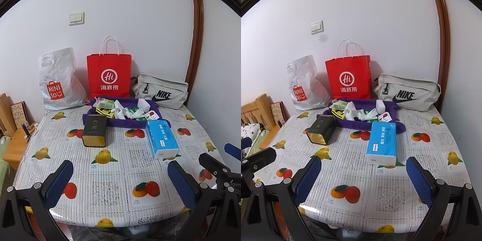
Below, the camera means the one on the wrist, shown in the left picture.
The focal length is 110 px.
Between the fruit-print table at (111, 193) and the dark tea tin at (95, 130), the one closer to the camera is the fruit-print table.
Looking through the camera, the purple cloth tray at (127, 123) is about 48.4cm away.
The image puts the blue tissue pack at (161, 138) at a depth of 37.4cm.
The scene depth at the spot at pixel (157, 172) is 33.1cm.
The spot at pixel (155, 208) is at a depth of 23.4cm.
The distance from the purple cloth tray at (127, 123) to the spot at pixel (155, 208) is 34.5cm.
